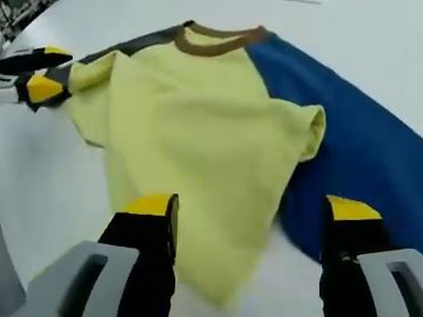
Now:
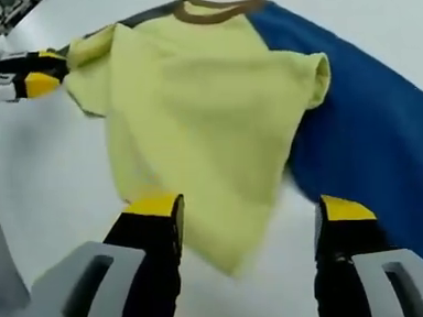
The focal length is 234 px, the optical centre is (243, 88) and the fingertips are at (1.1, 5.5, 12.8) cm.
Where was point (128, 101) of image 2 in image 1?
[126, 135]
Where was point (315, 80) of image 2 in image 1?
[309, 133]
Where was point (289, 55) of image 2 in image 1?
[285, 104]
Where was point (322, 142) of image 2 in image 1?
[313, 194]
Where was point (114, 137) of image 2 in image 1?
[112, 169]
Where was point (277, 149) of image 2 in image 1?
[267, 203]
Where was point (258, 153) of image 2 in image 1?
[249, 205]
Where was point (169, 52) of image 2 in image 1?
[168, 86]
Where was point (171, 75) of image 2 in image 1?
[169, 112]
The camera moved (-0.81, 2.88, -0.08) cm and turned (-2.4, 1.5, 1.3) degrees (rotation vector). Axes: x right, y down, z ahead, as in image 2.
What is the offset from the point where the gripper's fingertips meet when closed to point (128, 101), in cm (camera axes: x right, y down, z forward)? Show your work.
In image 1: (126, 135)
Lens distortion: too large to triangulate
Depth by eye ≈ 20.2 cm
Right of the camera ≈ -10.9 cm
Down from the camera ≈ 1.2 cm
Offset = (right, down, depth) - fingertips = (-10.9, 1.2, 20.2) - (1.1, 5.5, 12.8) = (-12.0, -4.3, 7.4) cm
Would closing now pinch that exact spot? no
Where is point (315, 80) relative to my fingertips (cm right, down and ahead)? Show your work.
In image 1: (309, 133)
Lens distortion: small
Without the rotation = (309, 133) rotated by (2.4, -1.5, -1.3) degrees = (303, 121)
Shift in y = 121 - 80 = 41 px
Pixels from centre = 121 - 88 = 33 px
Depth = (focal length · move down - pixels from centre · move ahead) / shift = (234 · 2.88 - 33 · (-0.08)) / 41 = (673.92 - (-2.64)) / 41 = 676.56 / 41 = 16.5 cm
Right of the camera = (x - centre x) · depth / focal length = (315 - 243) · 16.5 / 234 = 5.1 cm
Down from the camera = (y - centre y) · depth / focal length = (80 - 88) · 16.5 / 234 = -0.6 cm
Offset = (right, down, depth) - fingertips = (5.1, -0.6, 16.5) - (1.1, 5.5, 12.8) = (4.0, -6.1, 3.7) cm
Would closing now pinch that exact spot? no
